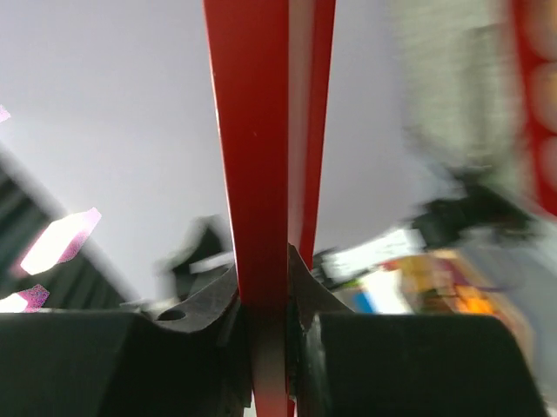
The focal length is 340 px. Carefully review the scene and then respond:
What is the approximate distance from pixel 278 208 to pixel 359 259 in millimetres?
628

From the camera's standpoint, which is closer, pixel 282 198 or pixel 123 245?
pixel 282 198

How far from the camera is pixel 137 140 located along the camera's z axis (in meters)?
0.752

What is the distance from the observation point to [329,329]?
3.3cm

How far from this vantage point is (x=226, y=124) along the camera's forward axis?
0.199 ft

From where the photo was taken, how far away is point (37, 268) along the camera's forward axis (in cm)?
261.8

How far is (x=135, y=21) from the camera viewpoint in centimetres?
64.0

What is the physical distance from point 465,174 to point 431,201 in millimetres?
98

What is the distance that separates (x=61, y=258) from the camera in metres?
2.769

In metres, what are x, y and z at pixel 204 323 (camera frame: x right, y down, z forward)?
(-0.010, 0.014, 0.040)

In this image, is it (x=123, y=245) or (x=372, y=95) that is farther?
(x=123, y=245)

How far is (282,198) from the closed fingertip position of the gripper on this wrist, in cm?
8.2

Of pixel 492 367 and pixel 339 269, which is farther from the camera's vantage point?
pixel 339 269

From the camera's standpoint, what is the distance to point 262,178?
6.7 cm

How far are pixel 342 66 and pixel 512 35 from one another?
43.1 cm

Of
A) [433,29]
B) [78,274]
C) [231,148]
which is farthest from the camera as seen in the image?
[78,274]

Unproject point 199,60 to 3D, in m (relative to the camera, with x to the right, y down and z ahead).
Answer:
(-0.173, -0.296, 0.690)

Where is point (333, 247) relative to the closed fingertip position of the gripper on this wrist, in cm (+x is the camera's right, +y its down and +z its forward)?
(14.7, 10.0, 84.8)

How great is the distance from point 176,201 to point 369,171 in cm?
49.5

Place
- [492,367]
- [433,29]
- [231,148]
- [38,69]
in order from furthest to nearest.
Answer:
[38,69], [433,29], [231,148], [492,367]

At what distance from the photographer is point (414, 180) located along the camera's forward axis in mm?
912

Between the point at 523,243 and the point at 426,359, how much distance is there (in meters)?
0.640

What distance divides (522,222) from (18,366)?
2.081 feet

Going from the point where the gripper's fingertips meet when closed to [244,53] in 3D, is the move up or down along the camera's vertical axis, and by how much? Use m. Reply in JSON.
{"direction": "up", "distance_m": 0.042}

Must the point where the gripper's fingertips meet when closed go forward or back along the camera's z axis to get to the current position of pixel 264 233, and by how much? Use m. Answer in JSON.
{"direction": "back", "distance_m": 0.074}

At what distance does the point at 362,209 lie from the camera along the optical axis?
0.945 meters

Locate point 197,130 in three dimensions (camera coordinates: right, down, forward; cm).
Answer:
(-19.4, -16.9, 76.2)
